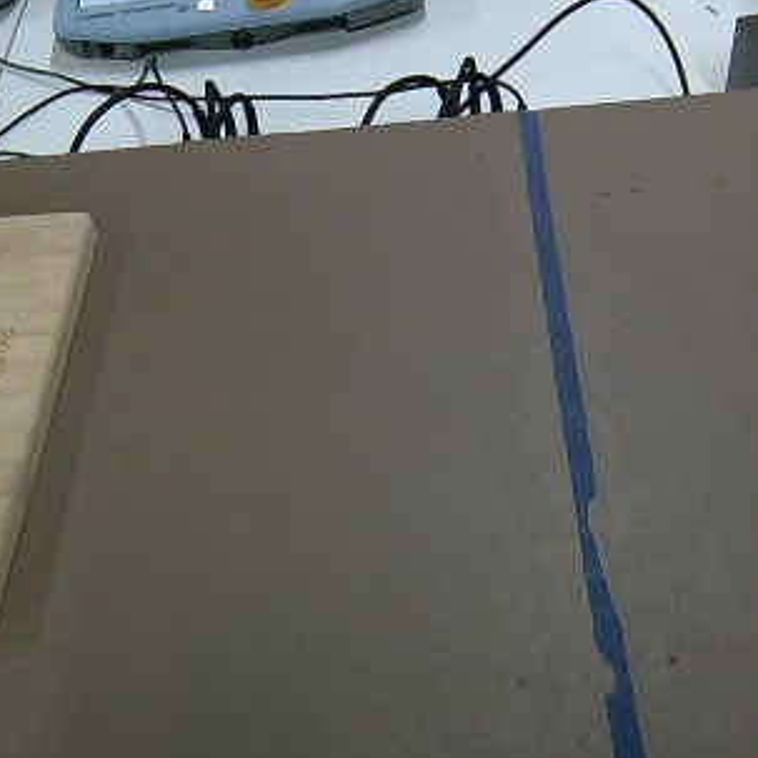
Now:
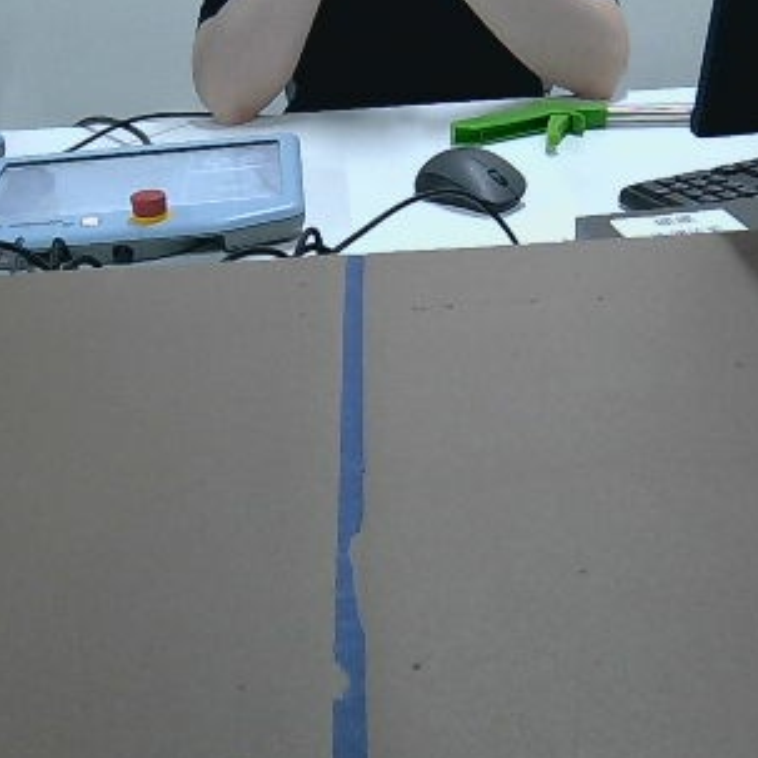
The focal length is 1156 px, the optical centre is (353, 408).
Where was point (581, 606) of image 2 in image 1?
out of view
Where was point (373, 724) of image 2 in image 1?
[644, 722]
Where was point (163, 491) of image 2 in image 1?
[401, 447]
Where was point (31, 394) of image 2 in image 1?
[243, 316]
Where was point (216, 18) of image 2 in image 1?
out of view
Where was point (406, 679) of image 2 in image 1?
[665, 673]
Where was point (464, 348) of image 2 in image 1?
[660, 253]
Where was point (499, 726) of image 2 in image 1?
[753, 725]
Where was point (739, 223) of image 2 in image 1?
out of view
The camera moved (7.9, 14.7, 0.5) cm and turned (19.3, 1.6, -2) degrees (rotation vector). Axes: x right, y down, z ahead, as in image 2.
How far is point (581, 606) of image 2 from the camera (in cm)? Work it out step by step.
In image 1: out of view, so can't triangulate
Depth ~ 38.3 cm
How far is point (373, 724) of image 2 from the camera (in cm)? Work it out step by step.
In image 1: (644, 722)
Lens distortion: small
With the camera's turn undone = (644, 722) rotated by (-19.3, -1.6, 2) degrees = (636, 1210)
Disparity in y = 1210 - 724 = 486 px
Pixels from centre = 1210 - 408 = 802 px
Depth = (focal length * move down - pixels from centre * move ahead) / disparity = (1156 * 14.7 - 802 * 0.5) / 486 = (16993.2 - 401) / 486 = 16592.2 / 486 = 34.1 cm
